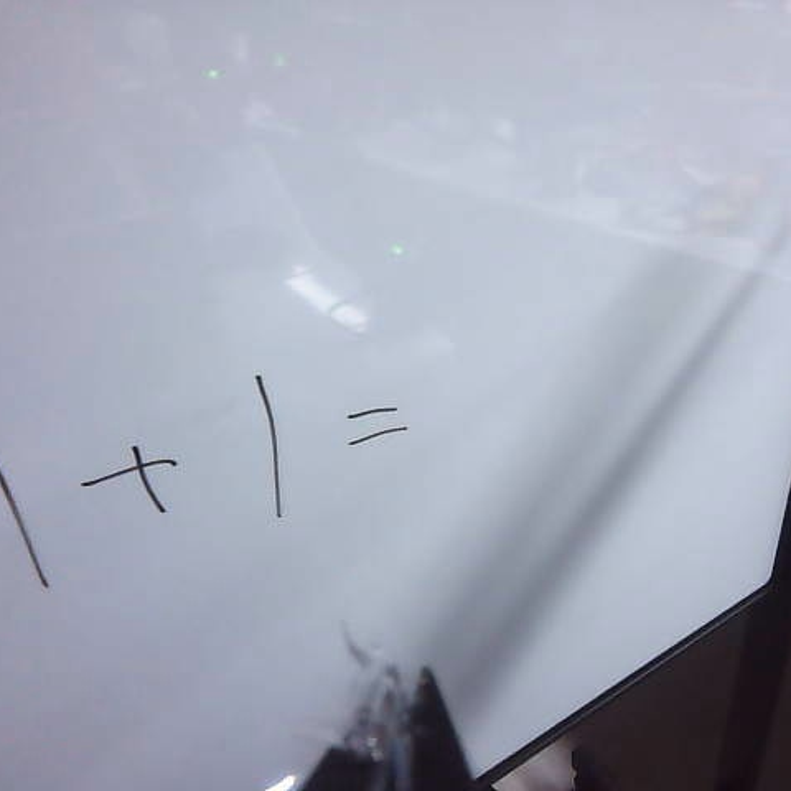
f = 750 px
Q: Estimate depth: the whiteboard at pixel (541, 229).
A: The camera is 36 cm from the whiteboard at pixel (541, 229).
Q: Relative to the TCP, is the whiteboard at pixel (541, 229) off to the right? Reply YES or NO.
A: YES.
